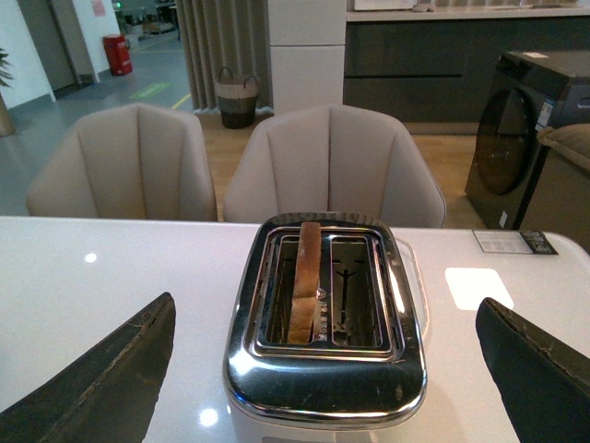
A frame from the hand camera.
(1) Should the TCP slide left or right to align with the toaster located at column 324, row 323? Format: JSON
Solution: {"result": "right"}
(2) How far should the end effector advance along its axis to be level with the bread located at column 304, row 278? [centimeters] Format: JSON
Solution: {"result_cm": 15.1}
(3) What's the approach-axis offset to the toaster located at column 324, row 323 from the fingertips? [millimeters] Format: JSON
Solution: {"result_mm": 139}
